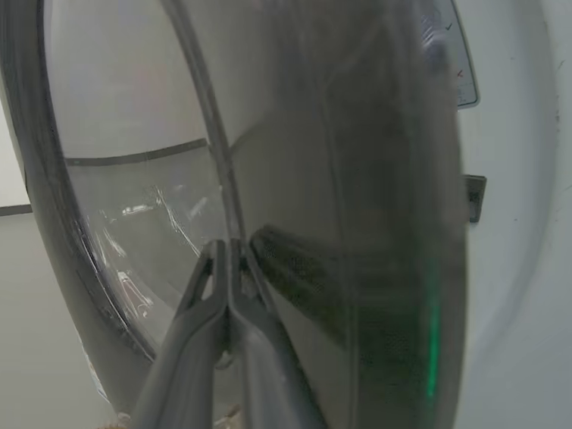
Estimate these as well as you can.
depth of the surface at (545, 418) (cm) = 17.3
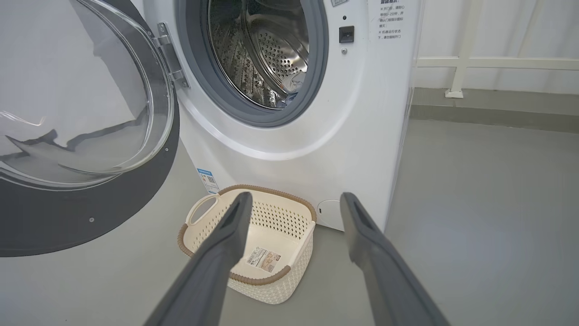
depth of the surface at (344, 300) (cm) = 45.0
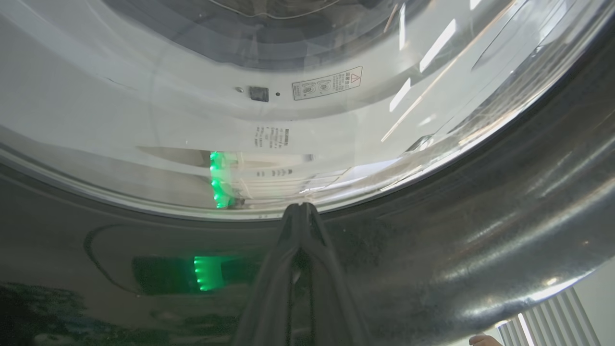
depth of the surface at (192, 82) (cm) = 24.9
